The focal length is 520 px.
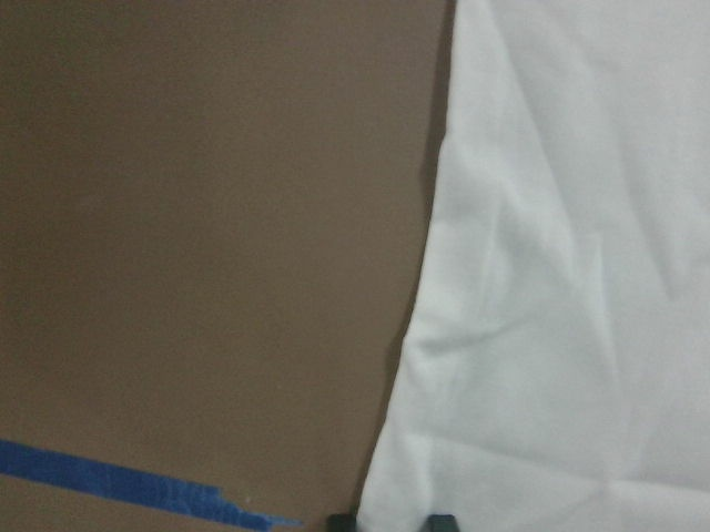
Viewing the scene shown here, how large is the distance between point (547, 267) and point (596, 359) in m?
0.032

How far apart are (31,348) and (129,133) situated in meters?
0.067

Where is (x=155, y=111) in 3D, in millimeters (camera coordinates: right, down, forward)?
(-56, -44, 144)

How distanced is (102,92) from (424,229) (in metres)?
0.098

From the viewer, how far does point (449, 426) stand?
0.500 feet

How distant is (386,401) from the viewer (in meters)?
0.152

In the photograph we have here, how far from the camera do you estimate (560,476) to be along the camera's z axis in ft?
0.507

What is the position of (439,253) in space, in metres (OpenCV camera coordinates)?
(0.024, -0.005, 0.149)

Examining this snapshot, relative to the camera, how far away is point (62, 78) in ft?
0.469

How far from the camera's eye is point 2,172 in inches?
5.66

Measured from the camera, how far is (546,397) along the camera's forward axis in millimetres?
153

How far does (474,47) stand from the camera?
0.475ft

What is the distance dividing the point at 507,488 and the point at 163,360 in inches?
4.26

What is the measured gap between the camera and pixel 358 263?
0.488 ft

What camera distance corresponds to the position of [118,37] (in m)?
0.143

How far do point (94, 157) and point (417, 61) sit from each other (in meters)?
0.095

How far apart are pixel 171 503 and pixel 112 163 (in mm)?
100

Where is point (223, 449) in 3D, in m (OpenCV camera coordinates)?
(-0.039, 0.053, 0.151)
